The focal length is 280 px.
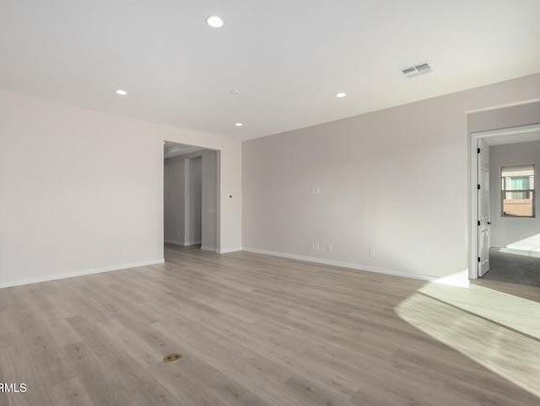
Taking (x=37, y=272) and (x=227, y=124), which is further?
(x=227, y=124)

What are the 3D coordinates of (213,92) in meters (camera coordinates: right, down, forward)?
(-0.87, -1.69, 4.29)

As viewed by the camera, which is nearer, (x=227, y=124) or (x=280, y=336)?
(x=280, y=336)

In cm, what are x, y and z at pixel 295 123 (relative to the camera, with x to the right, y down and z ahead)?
(55, -172, 610)

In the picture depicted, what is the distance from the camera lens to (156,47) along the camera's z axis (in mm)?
3018

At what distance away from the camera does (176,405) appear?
1.76m

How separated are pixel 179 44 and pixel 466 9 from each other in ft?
8.92

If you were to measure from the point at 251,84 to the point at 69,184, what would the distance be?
360 centimetres

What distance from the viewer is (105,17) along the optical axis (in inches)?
99.0

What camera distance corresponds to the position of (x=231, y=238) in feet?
24.9

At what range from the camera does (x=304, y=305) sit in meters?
3.54

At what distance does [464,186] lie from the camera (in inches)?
173

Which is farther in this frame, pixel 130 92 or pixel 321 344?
pixel 130 92

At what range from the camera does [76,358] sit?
2261 millimetres

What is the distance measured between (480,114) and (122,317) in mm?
6110

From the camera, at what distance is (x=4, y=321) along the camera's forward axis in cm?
296

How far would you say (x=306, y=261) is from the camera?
6351 millimetres

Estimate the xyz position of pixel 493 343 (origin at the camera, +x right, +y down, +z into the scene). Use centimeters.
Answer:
(203, 128, 261)

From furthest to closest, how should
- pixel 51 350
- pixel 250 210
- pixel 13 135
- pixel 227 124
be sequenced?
pixel 250 210, pixel 227 124, pixel 13 135, pixel 51 350

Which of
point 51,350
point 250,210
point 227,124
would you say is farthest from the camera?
point 250,210

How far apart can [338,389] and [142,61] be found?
3823 millimetres

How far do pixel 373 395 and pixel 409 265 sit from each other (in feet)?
11.4

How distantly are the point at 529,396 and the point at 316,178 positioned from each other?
4759 millimetres
